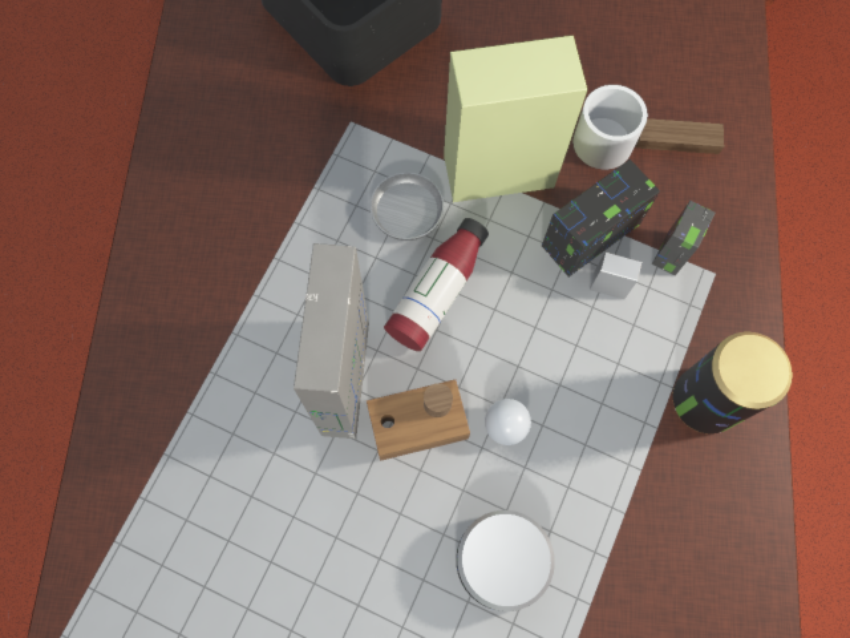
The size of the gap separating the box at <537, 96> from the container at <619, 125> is 31 millimetres.
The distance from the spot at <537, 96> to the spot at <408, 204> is 208 millimetres.
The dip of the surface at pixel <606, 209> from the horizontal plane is 0 degrees.
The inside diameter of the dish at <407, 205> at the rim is 72 millimetres.
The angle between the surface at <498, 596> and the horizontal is 0 degrees.
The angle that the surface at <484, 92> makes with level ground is 0 degrees.
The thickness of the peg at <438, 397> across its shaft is 26 millimetres.
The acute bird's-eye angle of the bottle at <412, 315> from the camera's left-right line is 58 degrees.
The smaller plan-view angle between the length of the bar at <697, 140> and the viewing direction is 87 degrees.
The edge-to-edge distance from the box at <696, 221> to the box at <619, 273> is 31 millimetres.
